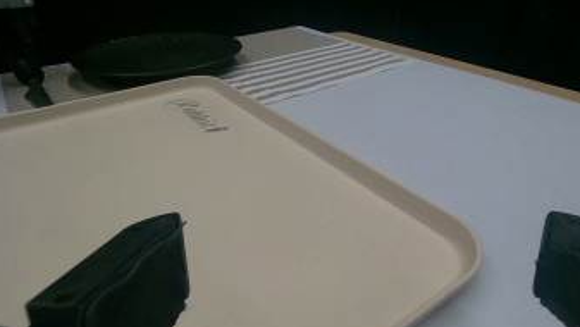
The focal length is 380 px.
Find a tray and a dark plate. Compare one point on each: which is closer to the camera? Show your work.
Tray: at (327, 257), depth ≈ 20.8 cm
Dark plate: at (143, 59), depth ≈ 49.9 cm
Compare the depths: 20.8 < 49.9
Closer to the camera: tray
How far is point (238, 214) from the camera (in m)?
0.238
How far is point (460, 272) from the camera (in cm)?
19.5
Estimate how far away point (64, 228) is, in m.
0.229
